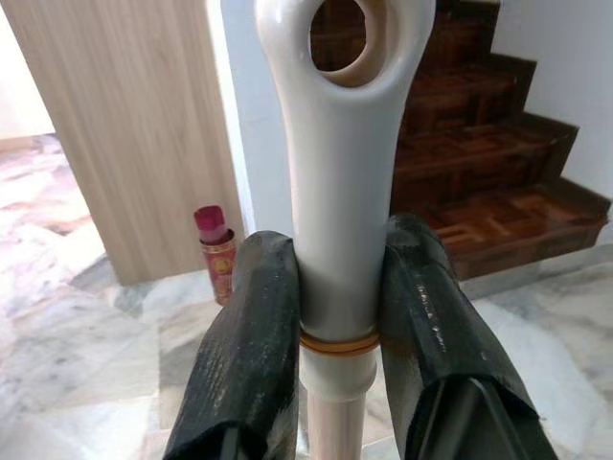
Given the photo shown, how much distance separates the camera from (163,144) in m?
1.113

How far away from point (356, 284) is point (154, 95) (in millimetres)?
1110

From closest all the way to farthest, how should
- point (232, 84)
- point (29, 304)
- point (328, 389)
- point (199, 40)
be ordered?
point (328, 389), point (232, 84), point (199, 40), point (29, 304)

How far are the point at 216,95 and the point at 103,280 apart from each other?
76.8cm

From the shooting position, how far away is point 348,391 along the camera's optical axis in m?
0.105

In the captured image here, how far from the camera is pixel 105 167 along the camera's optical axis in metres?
1.107

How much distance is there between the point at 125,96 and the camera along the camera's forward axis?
1.025 metres

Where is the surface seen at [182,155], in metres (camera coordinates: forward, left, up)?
(1.145, 0.375, 0.211)

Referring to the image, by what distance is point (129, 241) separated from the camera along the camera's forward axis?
124.1cm

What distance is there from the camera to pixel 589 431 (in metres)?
0.848

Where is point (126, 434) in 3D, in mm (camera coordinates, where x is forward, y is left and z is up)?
(883, 416, -469)

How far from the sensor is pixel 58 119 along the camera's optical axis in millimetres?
1016

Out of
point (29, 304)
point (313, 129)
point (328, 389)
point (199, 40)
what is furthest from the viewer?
point (29, 304)

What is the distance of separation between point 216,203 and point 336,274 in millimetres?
1216

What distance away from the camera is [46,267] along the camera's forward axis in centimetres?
144.3

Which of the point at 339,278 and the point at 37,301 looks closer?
the point at 339,278

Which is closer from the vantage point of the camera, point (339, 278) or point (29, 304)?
point (339, 278)

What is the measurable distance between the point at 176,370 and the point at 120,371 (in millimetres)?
152

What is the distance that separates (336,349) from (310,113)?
5.5cm

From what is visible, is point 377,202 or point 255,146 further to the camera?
point 255,146

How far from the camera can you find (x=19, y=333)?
116.7cm

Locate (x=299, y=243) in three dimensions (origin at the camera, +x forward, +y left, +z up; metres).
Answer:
(0.082, 0.002, -0.003)

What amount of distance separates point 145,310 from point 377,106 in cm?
129.3
